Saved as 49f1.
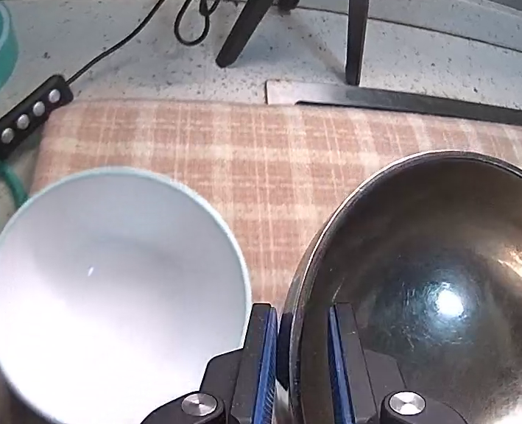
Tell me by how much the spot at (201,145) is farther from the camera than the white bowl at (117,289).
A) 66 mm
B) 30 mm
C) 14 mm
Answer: A) 66 mm
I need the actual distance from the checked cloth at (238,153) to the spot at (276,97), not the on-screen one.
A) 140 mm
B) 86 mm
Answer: B) 86 mm
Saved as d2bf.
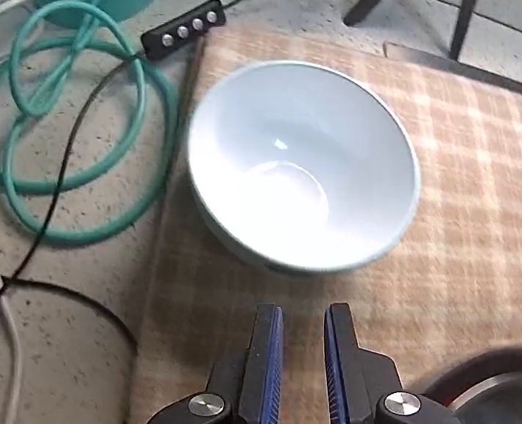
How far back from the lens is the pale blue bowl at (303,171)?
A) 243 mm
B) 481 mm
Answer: A) 243 mm
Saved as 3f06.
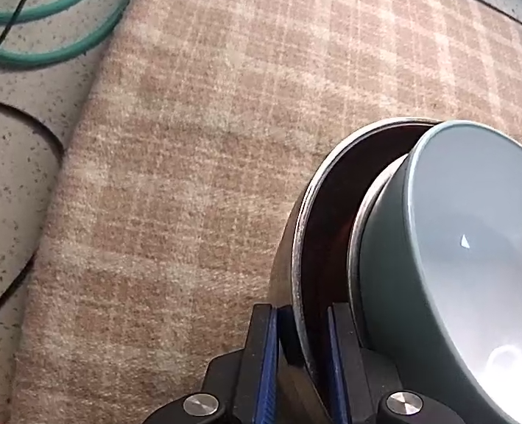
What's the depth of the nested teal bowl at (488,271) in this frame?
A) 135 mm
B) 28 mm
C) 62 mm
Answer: A) 135 mm
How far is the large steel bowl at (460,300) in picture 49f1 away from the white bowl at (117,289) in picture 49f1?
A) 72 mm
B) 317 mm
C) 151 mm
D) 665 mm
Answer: C) 151 mm
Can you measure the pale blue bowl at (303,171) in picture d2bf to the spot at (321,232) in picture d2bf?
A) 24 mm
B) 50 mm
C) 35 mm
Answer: C) 35 mm
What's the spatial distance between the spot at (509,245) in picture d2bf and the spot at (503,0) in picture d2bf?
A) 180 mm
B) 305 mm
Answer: B) 305 mm
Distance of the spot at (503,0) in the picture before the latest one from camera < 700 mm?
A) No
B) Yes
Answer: B) Yes
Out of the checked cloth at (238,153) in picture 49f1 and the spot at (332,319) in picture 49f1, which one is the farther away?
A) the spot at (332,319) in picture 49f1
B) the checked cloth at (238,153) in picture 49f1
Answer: B) the checked cloth at (238,153) in picture 49f1
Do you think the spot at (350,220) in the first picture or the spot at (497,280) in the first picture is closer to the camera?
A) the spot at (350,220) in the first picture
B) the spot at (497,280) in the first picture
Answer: A) the spot at (350,220) in the first picture
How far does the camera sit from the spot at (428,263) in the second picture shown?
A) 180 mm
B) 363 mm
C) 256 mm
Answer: C) 256 mm
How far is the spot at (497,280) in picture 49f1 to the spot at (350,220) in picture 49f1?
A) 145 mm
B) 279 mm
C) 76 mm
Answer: C) 76 mm
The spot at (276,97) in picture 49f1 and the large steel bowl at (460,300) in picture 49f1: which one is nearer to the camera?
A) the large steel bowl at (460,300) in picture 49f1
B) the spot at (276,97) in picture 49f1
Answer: A) the large steel bowl at (460,300) in picture 49f1
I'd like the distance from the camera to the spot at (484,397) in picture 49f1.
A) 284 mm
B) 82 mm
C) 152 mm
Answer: C) 152 mm
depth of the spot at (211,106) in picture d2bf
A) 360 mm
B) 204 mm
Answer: B) 204 mm
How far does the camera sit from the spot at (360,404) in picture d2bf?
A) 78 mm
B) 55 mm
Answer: A) 78 mm
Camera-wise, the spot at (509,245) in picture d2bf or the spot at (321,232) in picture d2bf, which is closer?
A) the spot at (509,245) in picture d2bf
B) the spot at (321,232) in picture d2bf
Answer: B) the spot at (321,232) in picture d2bf
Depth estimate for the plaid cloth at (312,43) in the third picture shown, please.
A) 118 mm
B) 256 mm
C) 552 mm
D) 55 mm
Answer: B) 256 mm
